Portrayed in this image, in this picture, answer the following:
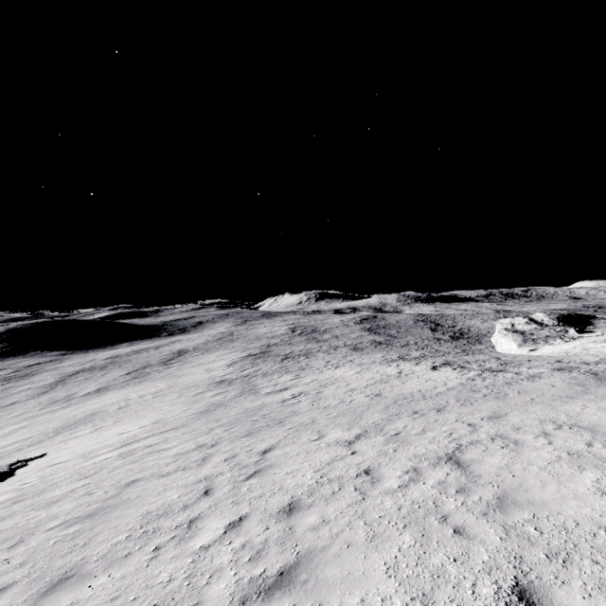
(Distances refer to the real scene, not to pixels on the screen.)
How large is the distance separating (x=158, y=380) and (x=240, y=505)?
4223cm

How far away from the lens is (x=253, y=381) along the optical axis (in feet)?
105

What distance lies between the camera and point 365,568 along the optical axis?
14.5ft

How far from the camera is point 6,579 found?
556cm

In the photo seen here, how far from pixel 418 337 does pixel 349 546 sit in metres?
60.5

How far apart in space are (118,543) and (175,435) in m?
9.00

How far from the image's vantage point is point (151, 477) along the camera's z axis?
30.8 feet

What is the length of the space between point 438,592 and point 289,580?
2.05 meters

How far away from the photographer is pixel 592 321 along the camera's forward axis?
43219 millimetres

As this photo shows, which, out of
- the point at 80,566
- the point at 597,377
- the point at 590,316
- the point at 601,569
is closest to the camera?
the point at 601,569

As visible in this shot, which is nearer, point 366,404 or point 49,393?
point 366,404

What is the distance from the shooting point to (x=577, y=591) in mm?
3564

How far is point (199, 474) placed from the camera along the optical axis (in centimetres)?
902

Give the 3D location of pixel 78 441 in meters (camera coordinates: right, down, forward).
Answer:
(-14.25, 8.79, 19.20)

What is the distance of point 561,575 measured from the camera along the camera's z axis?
12.5ft

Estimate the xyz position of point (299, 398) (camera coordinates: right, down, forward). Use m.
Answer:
(-0.21, 6.06, 19.30)

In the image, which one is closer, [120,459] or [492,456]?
[492,456]

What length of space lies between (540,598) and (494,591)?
46cm

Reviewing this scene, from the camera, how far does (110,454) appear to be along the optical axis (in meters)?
13.4

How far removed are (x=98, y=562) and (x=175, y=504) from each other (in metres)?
1.94

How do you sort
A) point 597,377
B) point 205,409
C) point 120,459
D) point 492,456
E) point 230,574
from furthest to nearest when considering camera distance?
1. point 205,409
2. point 597,377
3. point 120,459
4. point 492,456
5. point 230,574

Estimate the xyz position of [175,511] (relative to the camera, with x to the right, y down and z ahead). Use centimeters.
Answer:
(-295, 484, 702)

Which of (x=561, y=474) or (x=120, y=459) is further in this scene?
(x=120, y=459)
